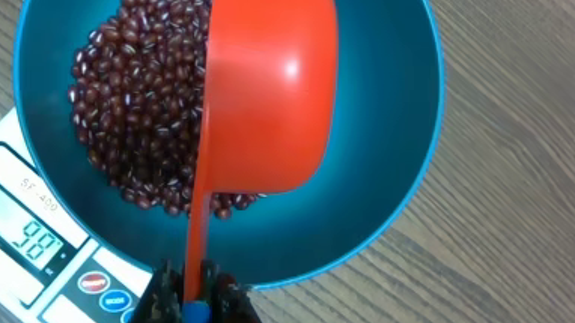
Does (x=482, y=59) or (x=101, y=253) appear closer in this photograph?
(x=101, y=253)

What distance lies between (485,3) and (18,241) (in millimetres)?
325

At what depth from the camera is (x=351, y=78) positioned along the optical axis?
248 millimetres

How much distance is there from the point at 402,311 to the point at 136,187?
183mm

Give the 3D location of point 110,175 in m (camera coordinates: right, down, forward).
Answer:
(-0.079, 0.006, 0.210)

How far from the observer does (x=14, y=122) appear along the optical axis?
0.227 meters

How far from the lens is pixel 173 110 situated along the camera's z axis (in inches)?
8.61

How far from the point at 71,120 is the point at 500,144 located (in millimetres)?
269

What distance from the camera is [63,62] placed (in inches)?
7.86

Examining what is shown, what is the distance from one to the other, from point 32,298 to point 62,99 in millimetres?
106

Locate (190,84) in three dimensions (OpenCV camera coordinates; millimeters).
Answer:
(-46, -36, 223)

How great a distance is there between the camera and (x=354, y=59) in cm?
24.5

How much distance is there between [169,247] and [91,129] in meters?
0.063

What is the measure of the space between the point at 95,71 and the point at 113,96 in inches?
0.63

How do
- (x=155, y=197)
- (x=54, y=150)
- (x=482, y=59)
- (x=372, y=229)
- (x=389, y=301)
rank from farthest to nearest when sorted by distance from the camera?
(x=482, y=59)
(x=389, y=301)
(x=155, y=197)
(x=372, y=229)
(x=54, y=150)

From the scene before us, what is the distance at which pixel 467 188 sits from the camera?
13.06 inches

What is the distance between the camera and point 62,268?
0.774 ft

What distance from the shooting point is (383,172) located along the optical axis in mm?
218

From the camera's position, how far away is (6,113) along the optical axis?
0.246 metres

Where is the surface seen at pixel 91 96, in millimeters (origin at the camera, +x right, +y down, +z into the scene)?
(-88, -29, 207)

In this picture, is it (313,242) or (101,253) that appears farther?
(101,253)

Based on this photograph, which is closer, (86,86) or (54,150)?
(54,150)

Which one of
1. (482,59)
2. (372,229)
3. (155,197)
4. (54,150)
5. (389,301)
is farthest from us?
(482,59)
